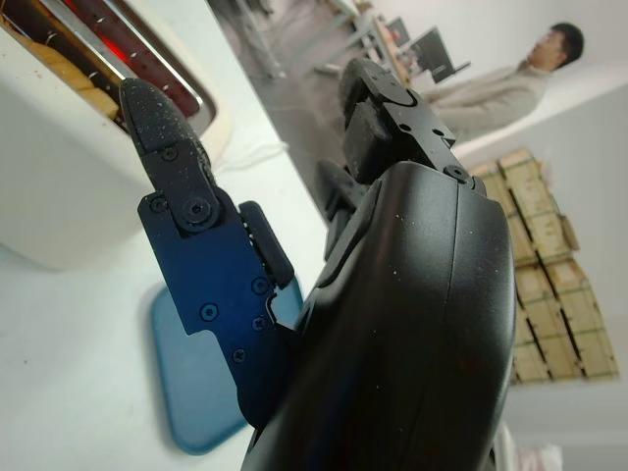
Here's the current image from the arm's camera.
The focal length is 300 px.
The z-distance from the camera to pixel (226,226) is 7.4 cm.
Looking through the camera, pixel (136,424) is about 24.3 cm away.
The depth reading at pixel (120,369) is 24.9 cm.
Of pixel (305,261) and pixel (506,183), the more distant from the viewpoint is pixel (506,183).
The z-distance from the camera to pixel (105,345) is 24.6 cm.
